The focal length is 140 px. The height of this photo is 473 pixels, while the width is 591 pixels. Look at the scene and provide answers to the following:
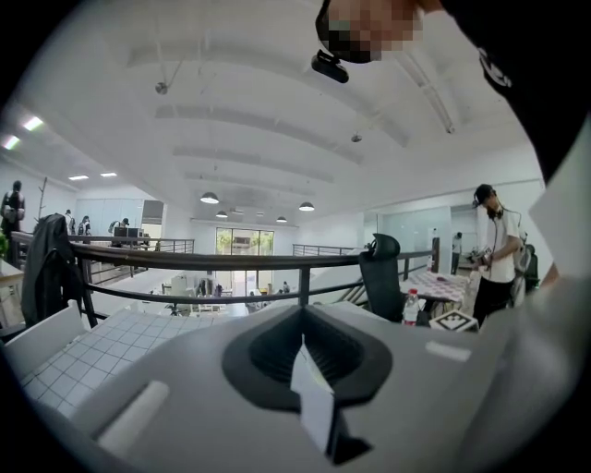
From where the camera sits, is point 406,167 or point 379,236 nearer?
point 379,236

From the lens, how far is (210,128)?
2.318 meters

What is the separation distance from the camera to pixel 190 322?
17.02 inches

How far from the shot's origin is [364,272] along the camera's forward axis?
0.745 meters

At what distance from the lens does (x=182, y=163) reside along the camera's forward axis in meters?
3.115

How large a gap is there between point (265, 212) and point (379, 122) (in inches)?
194.45

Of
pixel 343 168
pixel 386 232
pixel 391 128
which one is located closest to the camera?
pixel 391 128

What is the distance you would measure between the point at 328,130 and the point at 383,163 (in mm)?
1851

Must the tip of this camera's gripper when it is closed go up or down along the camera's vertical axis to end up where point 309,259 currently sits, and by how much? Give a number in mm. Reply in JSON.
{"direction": "down", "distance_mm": 78}

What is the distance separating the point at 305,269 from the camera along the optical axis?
79.6 centimetres

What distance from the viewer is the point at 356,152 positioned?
3.314m

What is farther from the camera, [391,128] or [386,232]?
[386,232]

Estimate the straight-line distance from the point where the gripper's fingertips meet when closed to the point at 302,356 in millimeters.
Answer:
399

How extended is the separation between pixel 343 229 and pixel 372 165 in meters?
2.254

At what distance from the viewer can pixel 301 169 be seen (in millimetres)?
4162

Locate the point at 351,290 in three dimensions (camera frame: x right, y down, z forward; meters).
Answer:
(1.067, 1.076, 2.571)

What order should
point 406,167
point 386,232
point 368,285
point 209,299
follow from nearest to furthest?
point 209,299 < point 368,285 < point 406,167 < point 386,232

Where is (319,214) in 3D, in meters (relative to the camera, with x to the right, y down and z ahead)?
(0.826, -0.847, 5.310)

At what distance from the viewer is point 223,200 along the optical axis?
4.924m

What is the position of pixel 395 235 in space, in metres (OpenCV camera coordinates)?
(3.538, -0.054, 4.432)

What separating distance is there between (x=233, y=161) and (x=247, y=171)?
61.8cm

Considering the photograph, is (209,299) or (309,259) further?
(309,259)

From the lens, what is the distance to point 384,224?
481.6cm

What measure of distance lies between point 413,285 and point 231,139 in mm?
4240

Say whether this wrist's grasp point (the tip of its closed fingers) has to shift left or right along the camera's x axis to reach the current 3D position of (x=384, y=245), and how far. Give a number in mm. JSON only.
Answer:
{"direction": "right", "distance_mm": 577}

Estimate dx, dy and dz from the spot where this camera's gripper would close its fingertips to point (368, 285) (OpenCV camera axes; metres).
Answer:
(0.406, 0.234, 0.624)

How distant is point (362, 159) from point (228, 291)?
271.51 inches
